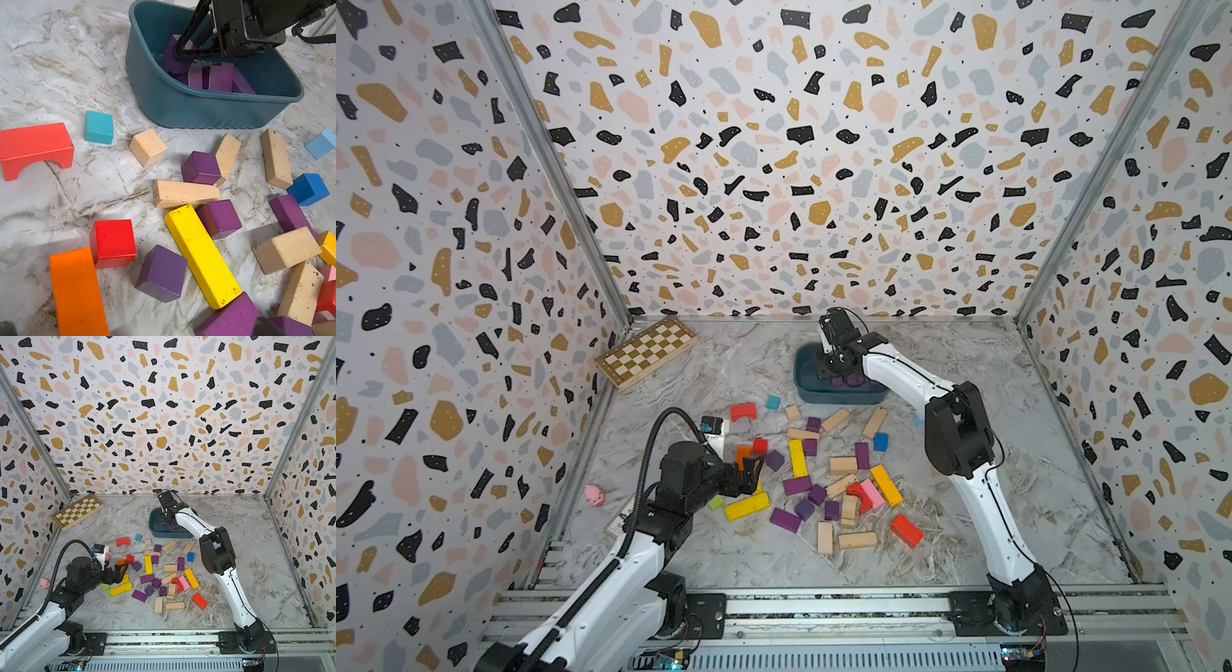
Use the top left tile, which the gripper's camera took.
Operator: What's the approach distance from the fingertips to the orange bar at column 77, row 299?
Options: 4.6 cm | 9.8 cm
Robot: 4.6 cm
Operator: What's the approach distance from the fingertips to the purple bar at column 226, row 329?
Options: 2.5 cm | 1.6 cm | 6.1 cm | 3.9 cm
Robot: 6.1 cm
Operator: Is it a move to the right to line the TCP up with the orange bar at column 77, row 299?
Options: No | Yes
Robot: No
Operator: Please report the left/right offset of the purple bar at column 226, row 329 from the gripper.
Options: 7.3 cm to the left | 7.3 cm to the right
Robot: 7.3 cm to the right
